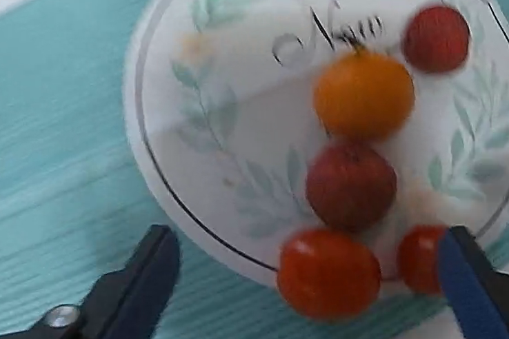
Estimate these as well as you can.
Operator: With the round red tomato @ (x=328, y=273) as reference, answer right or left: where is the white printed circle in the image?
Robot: left
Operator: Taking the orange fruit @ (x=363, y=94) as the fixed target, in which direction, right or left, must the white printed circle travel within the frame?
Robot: right
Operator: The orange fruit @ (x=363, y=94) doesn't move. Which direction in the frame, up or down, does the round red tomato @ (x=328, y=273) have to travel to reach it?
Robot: up
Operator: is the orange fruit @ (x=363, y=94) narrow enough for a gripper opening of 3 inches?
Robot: Yes.
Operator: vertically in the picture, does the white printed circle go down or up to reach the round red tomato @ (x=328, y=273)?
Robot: down
